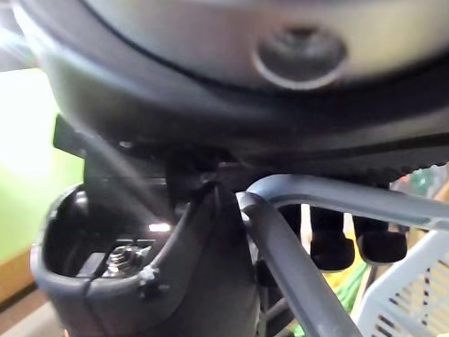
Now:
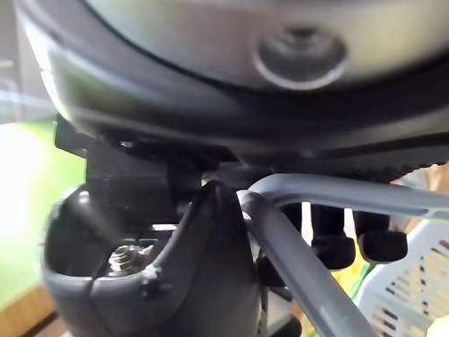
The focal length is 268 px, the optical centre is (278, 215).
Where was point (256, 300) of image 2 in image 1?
on the gripper
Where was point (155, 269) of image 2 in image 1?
on the gripper
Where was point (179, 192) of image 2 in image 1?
on the gripper
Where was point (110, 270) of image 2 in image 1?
on the gripper
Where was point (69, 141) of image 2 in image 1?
on the gripper
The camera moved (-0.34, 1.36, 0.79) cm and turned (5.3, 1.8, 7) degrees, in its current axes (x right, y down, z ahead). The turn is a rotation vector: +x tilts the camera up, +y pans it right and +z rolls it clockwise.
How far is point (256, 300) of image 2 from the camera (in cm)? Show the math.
Match in image 1: it moves with the camera, so can't triangulate
Estimated depth ≈ 8.5 cm
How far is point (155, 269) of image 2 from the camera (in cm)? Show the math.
Match in image 1: it moves with the camera, so can't triangulate
Estimated depth ≈ 4.6 cm
